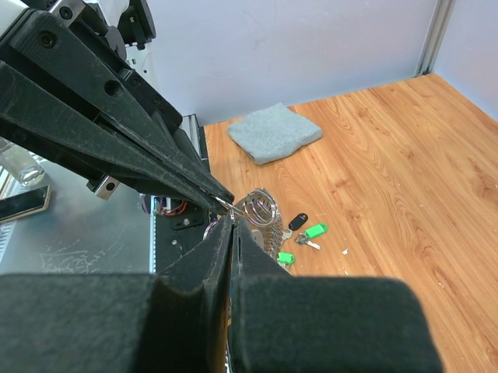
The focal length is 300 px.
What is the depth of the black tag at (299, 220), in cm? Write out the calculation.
Actual span ≈ 4.4 cm
Edges: (291, 229), (305, 214)
Span in pixels = √((305 − 291)² + (229 − 214)²) = 21 px
Depth = focal length × actual span / span in pixels = 300 × 4.4 / 21 = 62.9 cm
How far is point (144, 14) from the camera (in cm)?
46.3
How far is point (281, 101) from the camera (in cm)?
93.6
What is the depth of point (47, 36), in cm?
13.3
